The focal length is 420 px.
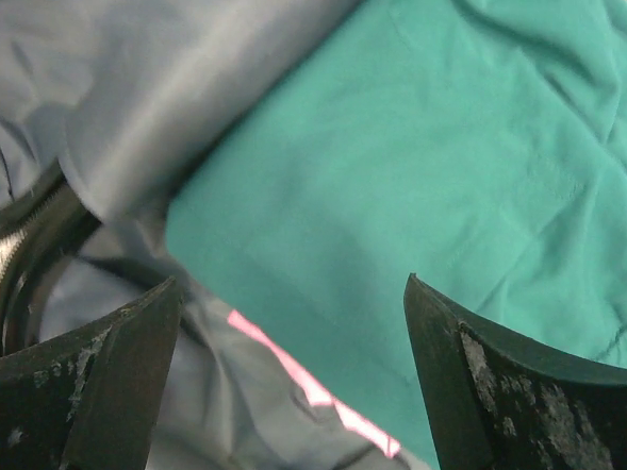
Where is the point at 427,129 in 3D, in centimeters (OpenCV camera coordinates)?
(5.3, -4.9, 19.5)

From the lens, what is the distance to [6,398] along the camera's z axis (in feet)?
0.210

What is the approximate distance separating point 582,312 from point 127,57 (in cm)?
22.9

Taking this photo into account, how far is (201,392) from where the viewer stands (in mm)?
244

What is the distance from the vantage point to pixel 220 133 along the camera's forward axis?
7.11 inches

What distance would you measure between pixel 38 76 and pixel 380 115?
6.48 inches

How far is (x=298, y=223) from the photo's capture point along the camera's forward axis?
18.6 cm

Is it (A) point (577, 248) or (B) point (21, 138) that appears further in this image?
(B) point (21, 138)

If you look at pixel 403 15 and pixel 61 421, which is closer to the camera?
pixel 61 421

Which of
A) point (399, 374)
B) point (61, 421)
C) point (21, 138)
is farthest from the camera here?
point (21, 138)

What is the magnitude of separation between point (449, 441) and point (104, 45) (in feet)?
0.664

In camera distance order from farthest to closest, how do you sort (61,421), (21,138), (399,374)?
(21,138), (399,374), (61,421)

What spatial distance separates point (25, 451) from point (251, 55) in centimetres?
14.3

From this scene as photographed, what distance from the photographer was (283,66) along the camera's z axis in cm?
17.8

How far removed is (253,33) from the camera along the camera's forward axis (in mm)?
159

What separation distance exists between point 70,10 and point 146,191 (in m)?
0.091

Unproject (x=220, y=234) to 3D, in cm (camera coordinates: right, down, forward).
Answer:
(-4.1, 0.0, 18.6)

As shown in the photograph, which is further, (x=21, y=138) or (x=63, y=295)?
(x=21, y=138)

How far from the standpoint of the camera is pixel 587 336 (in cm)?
19.8

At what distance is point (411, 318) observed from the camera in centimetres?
14.1

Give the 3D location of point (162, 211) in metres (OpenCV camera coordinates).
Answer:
(-0.073, -0.011, 0.200)

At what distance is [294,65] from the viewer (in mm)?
184

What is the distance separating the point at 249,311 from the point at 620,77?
0.660ft
